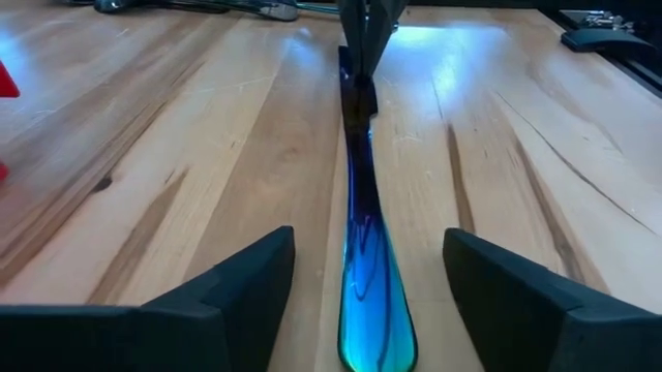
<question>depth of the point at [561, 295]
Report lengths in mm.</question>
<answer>63 millimeters</answer>
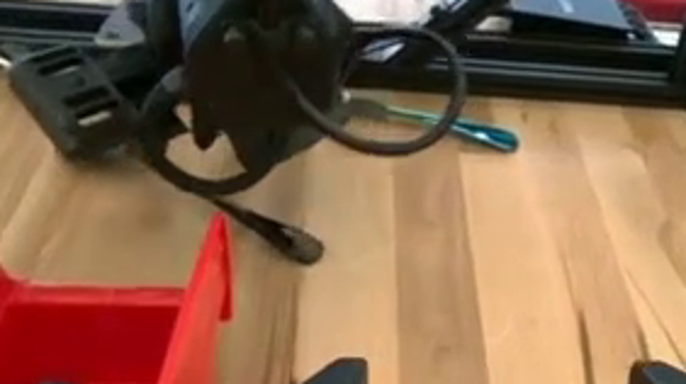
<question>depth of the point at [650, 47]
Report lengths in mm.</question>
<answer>622 millimeters</answer>
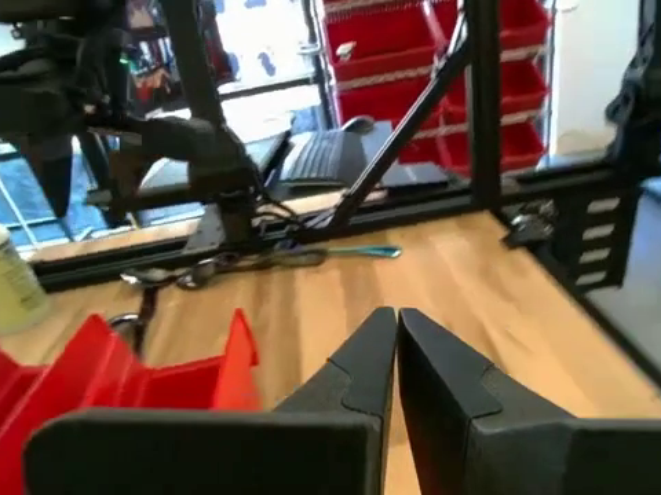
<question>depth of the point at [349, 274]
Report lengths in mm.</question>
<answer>565 millimeters</answer>
